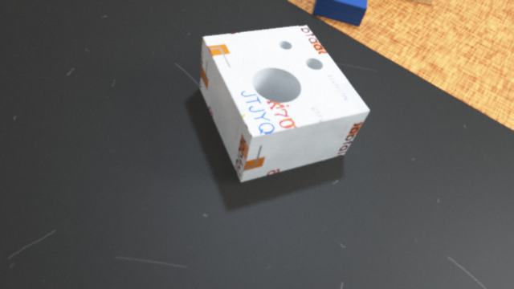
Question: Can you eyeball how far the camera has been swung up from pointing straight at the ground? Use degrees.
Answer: 39 degrees

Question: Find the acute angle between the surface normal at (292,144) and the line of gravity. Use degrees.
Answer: 90 degrees

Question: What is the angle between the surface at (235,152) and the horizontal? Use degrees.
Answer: 90 degrees

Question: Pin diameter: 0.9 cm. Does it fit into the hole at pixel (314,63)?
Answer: yep

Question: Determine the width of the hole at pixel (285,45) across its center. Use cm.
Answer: 1.0 cm

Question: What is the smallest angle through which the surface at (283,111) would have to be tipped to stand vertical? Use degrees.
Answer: 90 degrees

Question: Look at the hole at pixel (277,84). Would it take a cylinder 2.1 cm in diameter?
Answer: yep

